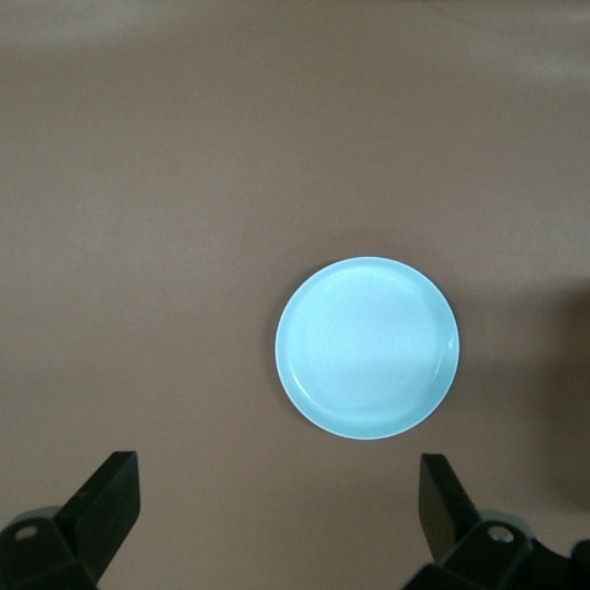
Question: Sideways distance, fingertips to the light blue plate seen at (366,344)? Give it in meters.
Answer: Roughly 0.070 meters right.

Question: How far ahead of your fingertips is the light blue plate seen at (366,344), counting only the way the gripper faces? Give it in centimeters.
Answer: About 33.0 centimeters.

